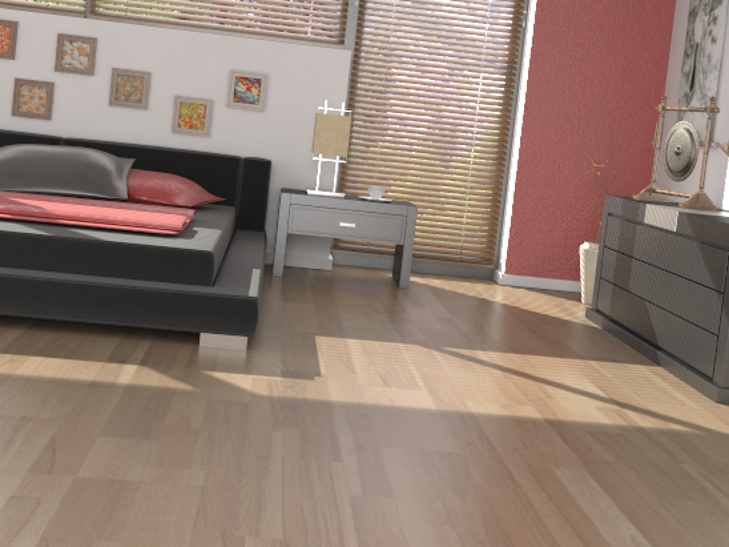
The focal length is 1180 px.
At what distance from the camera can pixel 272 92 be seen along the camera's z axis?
634cm

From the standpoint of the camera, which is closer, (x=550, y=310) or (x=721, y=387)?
(x=721, y=387)

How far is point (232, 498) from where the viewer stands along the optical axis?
2501 mm

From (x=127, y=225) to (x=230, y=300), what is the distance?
675 mm

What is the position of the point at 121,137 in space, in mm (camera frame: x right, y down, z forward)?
(-1290, -725, 6317)

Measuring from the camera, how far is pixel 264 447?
2.90 meters

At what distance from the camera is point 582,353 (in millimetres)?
4695

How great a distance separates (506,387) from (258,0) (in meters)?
3.43

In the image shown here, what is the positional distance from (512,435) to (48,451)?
4.11ft

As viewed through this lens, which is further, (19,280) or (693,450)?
(19,280)

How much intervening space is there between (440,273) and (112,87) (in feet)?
6.94

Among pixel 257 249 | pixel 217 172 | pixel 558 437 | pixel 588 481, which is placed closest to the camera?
pixel 588 481

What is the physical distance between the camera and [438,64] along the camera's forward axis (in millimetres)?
6670

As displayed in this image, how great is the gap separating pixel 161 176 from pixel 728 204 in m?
2.73

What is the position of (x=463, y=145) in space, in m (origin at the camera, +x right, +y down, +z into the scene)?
(0.57, -0.74, 6.79)

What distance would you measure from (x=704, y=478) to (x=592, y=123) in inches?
151

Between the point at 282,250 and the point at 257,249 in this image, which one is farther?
the point at 282,250

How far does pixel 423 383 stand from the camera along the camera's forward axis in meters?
3.81

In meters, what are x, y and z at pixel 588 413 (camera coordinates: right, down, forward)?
(0.69, 0.43, 3.64)

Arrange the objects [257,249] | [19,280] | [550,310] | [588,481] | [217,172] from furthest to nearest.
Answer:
[217,172]
[550,310]
[257,249]
[19,280]
[588,481]

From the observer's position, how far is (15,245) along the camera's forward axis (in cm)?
408

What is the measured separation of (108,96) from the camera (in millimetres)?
6283

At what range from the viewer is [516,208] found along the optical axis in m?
6.62
